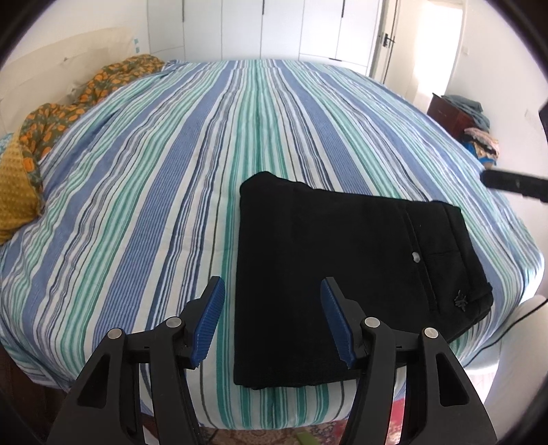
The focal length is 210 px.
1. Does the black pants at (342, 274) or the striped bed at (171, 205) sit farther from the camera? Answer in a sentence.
Between the black pants at (342, 274) and the striped bed at (171, 205), the one lying at greater depth is the striped bed.
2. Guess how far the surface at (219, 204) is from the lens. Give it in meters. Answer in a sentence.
Measured from the camera, the surface at (219, 204) is 0.291 m away.
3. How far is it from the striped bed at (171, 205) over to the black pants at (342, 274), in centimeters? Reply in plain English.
Straight-line distance, the striped bed at (171, 205) to the black pants at (342, 274): 24.8 cm.
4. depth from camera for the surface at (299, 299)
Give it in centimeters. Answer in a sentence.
The surface at (299, 299) is at a depth of 19.1 cm.
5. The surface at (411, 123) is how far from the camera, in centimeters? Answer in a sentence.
The estimated depth of the surface at (411, 123) from the camera is 59.4 cm.
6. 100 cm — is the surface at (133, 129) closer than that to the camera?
yes
